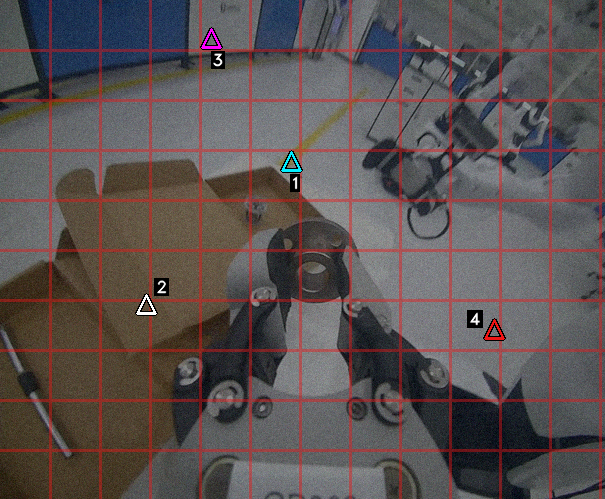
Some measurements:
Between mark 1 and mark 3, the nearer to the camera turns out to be mark 1.
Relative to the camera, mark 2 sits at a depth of thirty-one centimetres.
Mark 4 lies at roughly one hundred fifty-five centimetres from the camera.
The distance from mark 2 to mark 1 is one hundred seventy-eight centimetres.
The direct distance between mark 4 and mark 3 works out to three hundred sixty-eight centimetres.
